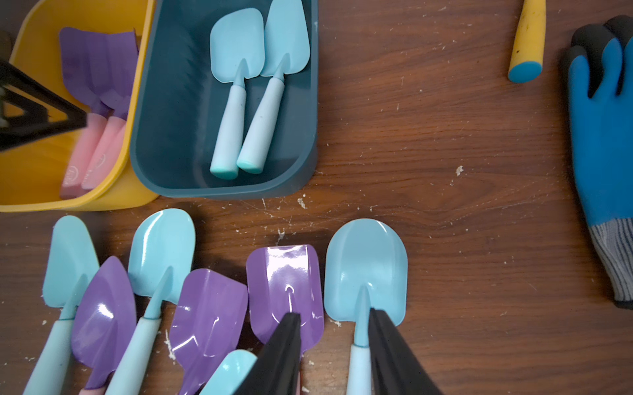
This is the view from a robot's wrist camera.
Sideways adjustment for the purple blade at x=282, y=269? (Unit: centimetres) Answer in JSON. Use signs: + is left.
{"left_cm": 4.5}
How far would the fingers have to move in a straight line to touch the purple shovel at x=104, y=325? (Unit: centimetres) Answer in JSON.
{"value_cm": 27.3}
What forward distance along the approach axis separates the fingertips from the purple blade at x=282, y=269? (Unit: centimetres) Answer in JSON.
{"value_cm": 9.6}
